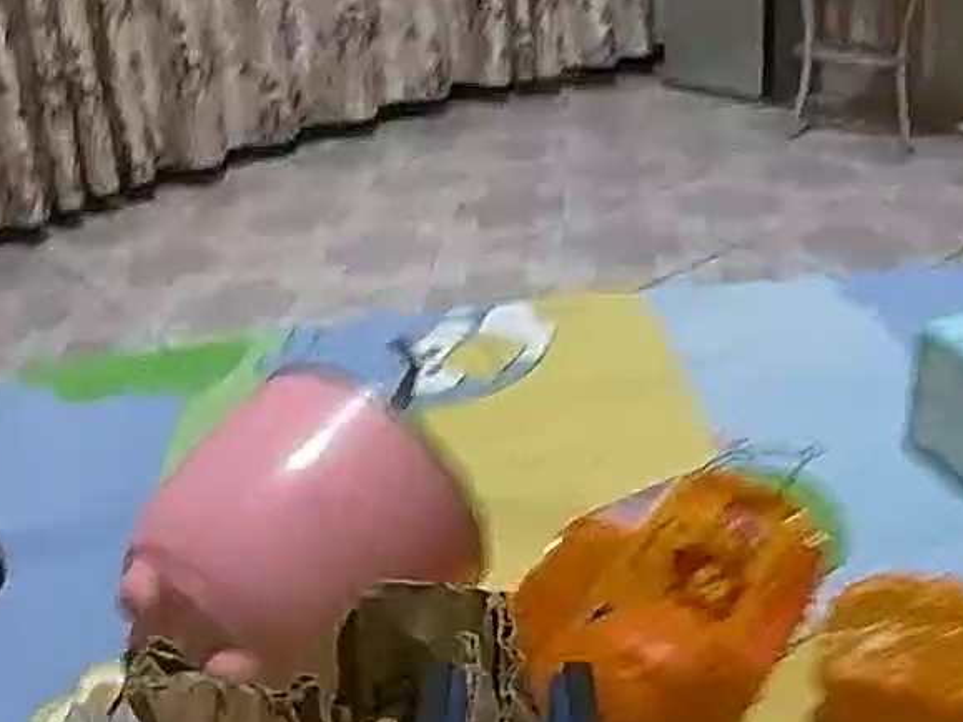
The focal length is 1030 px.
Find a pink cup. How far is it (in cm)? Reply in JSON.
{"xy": [316, 499], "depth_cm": 22.6}
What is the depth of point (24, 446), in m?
0.372
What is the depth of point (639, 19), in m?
2.844
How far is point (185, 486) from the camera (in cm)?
23.2
